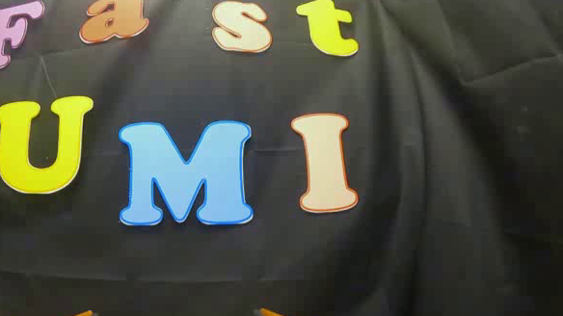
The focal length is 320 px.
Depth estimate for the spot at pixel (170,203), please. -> 72.4 centimetres
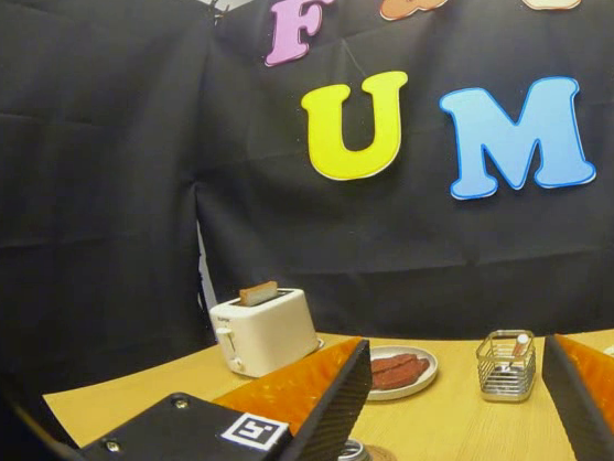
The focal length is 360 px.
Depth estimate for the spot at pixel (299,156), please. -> 102.4 centimetres
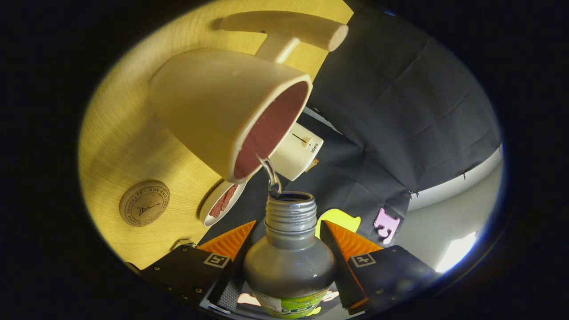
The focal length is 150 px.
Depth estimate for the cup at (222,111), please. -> 5.6 centimetres
